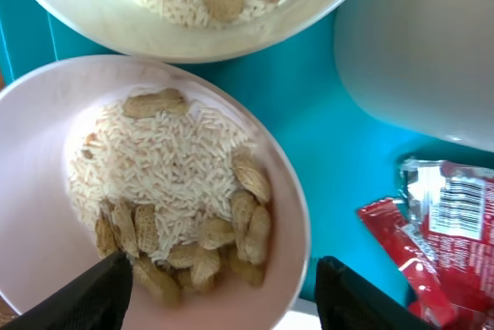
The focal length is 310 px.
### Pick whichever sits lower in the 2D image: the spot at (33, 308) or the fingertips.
the spot at (33, 308)

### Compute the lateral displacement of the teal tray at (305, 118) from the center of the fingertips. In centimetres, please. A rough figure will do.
right: 4

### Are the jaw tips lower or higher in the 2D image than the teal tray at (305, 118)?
lower

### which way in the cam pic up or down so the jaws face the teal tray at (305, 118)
up

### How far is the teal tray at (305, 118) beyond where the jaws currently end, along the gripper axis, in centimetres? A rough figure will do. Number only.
6

